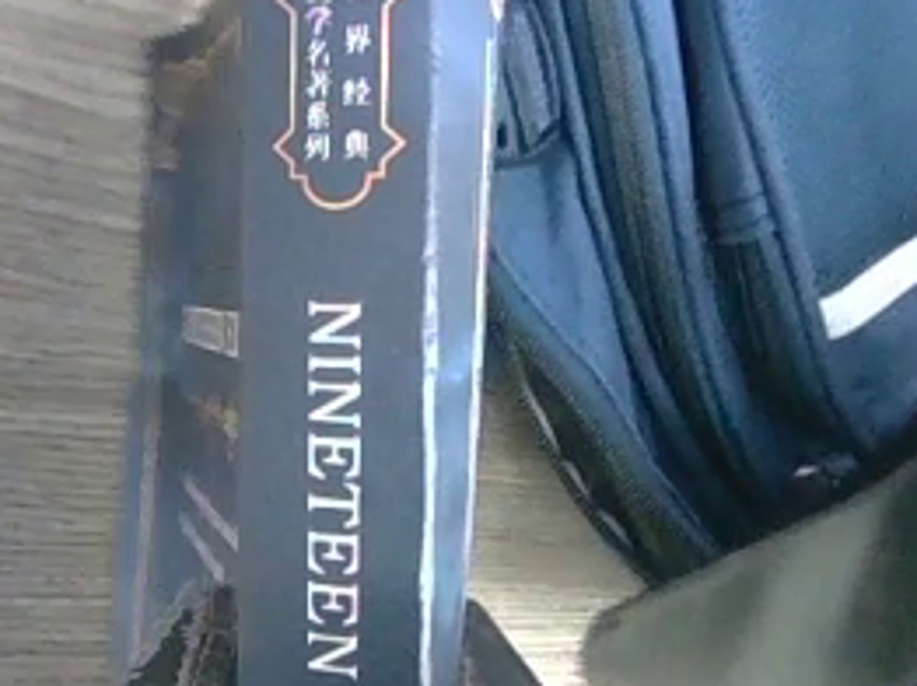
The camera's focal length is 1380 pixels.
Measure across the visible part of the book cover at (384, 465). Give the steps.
Real size ~ 1.7 cm
Endpoints: (238, 462), (469, 468)
Size in the image = sqrt((469 - 238)**2 + (468 - 462)**2) = 231 px
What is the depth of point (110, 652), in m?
0.251
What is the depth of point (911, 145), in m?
0.295
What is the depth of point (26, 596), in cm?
24.0
